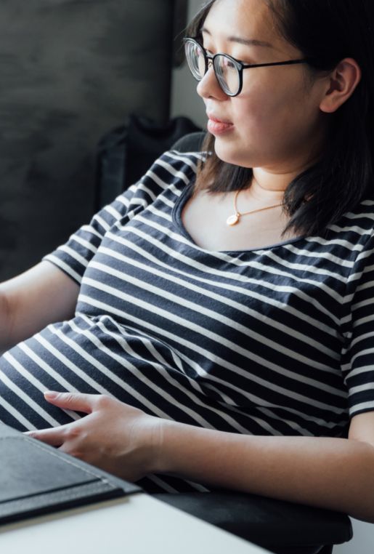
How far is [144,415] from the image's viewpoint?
1.17m

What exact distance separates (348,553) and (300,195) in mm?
888

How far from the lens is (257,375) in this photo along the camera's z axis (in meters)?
1.24

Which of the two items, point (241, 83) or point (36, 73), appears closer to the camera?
point (241, 83)

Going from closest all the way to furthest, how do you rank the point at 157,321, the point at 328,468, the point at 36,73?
1. the point at 328,468
2. the point at 157,321
3. the point at 36,73

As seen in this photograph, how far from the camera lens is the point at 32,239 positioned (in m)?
2.70

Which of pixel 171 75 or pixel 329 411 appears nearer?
pixel 329 411

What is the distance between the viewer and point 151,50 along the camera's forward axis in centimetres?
273

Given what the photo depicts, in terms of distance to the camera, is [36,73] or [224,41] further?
[36,73]

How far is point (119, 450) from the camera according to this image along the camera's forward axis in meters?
1.14

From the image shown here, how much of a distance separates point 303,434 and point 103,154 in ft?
4.70

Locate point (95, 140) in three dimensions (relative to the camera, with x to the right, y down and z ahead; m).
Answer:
(-0.26, -0.39, 2.72)

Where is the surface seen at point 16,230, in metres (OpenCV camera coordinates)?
(-0.47, -0.13, 2.66)

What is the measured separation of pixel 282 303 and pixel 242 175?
0.34 m

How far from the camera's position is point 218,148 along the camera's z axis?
53.8 inches

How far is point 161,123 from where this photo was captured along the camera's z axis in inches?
110

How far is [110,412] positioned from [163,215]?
1.34 ft

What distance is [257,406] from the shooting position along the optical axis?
1.26 m

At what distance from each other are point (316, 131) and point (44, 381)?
1.71ft

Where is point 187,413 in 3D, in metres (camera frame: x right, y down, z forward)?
(0.00, 0.18, 1.25)

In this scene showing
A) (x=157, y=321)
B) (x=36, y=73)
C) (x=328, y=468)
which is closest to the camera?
(x=328, y=468)

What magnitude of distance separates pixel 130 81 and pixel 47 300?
1.35m

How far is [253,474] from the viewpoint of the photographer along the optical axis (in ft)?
3.68
